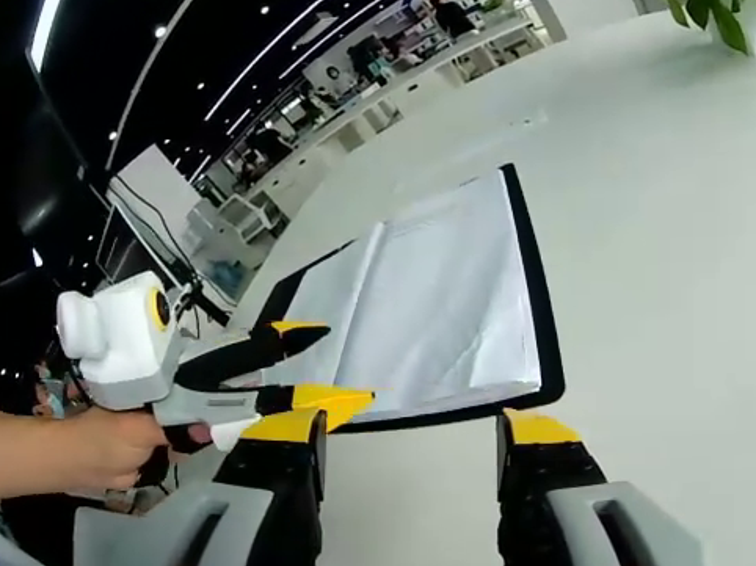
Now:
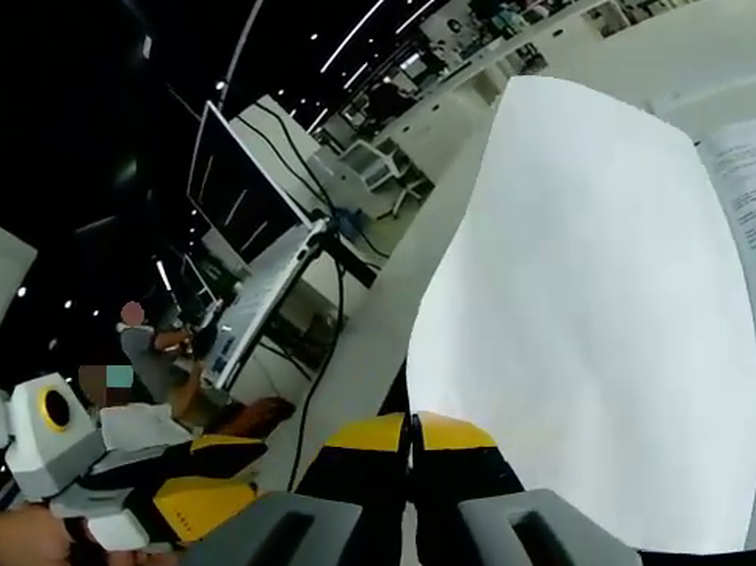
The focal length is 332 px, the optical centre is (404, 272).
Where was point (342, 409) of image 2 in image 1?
hidden
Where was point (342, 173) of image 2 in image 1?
[220, 226]
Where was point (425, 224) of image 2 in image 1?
[259, 281]
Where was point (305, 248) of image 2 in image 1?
[178, 303]
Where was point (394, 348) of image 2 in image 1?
hidden
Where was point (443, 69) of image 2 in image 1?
[318, 117]
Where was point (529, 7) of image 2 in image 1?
[401, 55]
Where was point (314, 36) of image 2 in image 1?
[201, 85]
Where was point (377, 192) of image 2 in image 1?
[252, 243]
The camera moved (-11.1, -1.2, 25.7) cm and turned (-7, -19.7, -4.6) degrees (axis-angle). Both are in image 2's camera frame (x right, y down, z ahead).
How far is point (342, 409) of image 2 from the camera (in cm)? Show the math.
Match in image 1: hidden, so can't triangulate
Estimated depth ≈ 33.9 cm
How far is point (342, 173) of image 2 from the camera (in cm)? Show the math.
Match in image 1: (220, 226)
Lens distortion: too large to triangulate
Estimated depth ≈ 342.7 cm
